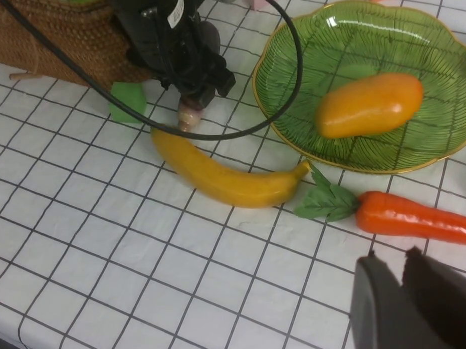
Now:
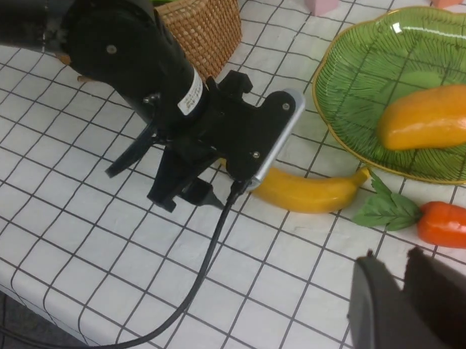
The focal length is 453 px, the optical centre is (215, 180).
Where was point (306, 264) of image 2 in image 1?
[252, 258]
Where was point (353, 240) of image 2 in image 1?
[295, 232]
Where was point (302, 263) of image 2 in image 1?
[248, 257]
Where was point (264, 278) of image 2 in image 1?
[211, 275]
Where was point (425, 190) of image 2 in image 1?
[362, 181]
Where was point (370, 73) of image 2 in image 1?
[308, 67]
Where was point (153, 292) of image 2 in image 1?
[96, 297]
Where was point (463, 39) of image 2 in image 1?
[396, 32]
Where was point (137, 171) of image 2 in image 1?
[77, 172]
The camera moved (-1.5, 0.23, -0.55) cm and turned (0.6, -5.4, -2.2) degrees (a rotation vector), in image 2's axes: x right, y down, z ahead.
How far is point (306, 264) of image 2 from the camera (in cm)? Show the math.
In image 1: (252, 258)
Lens distortion: small
Corrected for the turn = (252, 258) rotated by (-0.6, 5.4, 2.2) degrees = (292, 266)
Shift in x = 292 − 306 = -14 px
Pixels from centre = 292 − 215 = 77 px
Depth = (focal length × move right − pixels from centre × move ahead) ÷ shift = (453 × (-1.5) − 77 × (-0.55)) ÷ (-14) = (-679.5 − (-42.35)) ÷ (-14) = -637.15 ÷ (-14) = 45.5 cm
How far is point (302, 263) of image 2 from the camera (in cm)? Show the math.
In image 1: (248, 257)
Lens distortion: small
Corrected for the turn = (248, 257) rotated by (-0.6, 5.4, 2.2) degrees = (288, 265)
Shift in x = 288 − 302 = -14 px
Pixels from centre = 288 − 215 = 73 px
Depth = (focal length × move right − pixels from centre × move ahead) ÷ shift = (453 × (-1.5) − 73 × (-0.55)) ÷ (-14) = (-679.5 − (-40.15)) ÷ (-14) = -639.35 ÷ (-14) = 45.7 cm
